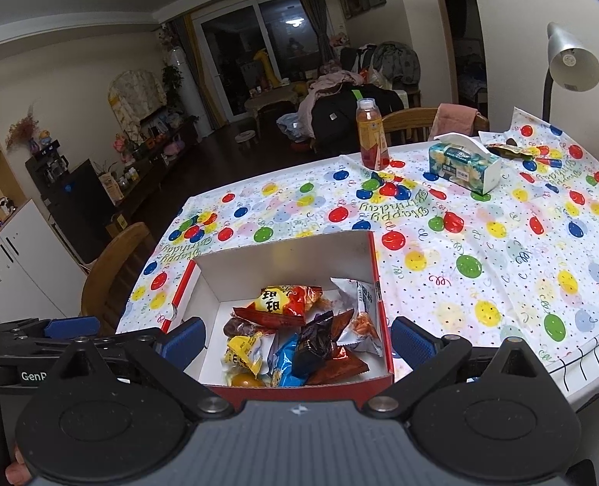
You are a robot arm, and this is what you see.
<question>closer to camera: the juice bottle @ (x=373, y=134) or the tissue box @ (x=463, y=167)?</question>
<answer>The tissue box is the nearer one.</answer>
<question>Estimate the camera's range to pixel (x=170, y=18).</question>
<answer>About 10.9 feet from the camera.</answer>
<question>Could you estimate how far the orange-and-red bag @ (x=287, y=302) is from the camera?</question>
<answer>Somewhere near 1.2 feet.</answer>
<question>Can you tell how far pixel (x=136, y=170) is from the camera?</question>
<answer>About 9.3 feet from the camera.</answer>
